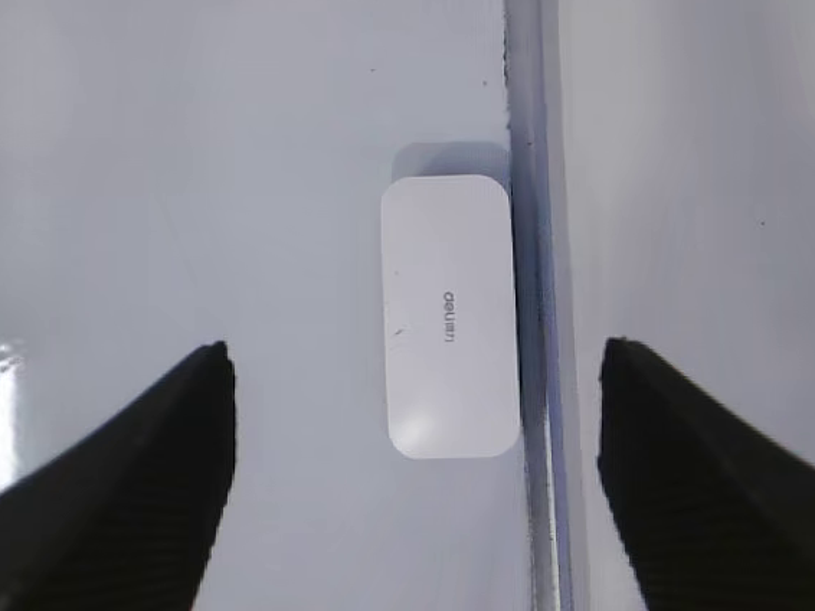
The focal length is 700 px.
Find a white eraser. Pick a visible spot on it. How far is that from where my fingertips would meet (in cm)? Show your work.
Where the fingertips would meet: pixel (415, 387), depth: about 12.1 cm
White eraser: pixel (445, 225), depth: about 34.5 cm
Ahead = object depth - fingertip depth = 34.5 - 12.1 = 22.4 cm
Right of the fingertips: about 1.3 cm
Down from the fingertips: about -3.2 cm
Total distance = sqrt(ahead^2 + right^2 + down^2) = sqrt(22.4^2 + 1.3^2 + (-3.2)^2) = 22.7 cm
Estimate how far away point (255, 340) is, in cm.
36.1
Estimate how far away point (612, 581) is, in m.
0.35
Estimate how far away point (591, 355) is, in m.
0.35
